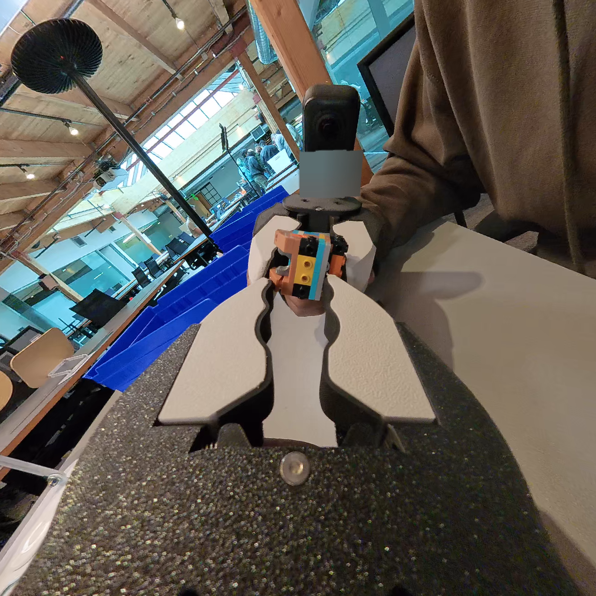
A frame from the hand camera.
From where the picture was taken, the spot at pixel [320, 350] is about 29.0 cm away.
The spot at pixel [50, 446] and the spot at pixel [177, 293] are 181.0 cm apart.
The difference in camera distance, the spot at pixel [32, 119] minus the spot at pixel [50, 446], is 208.8 cm.
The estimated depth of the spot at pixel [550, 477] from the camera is 12.3 cm.
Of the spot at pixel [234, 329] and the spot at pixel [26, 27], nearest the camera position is the spot at pixel [234, 329].
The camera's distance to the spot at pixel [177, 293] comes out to 56.1 cm.
